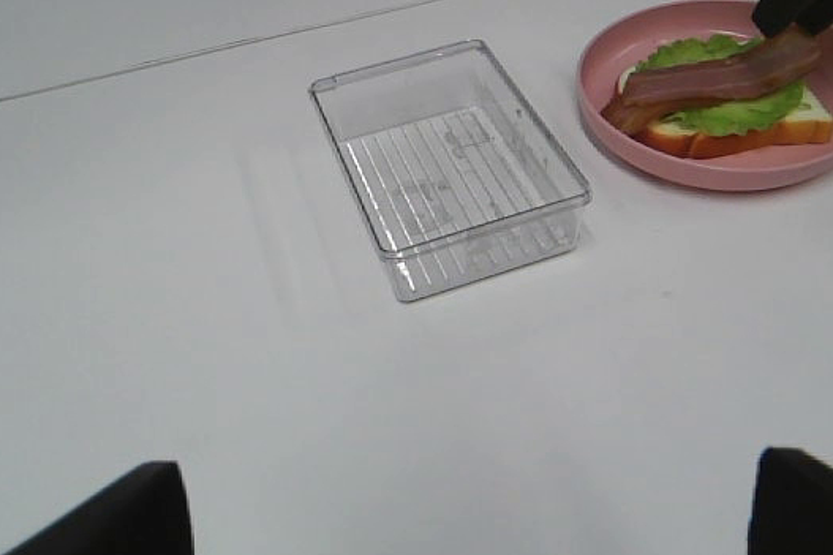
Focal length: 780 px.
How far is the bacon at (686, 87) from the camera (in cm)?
52.1
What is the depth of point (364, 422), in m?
0.420
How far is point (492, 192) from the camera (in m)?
0.538
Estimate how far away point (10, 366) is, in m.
0.458
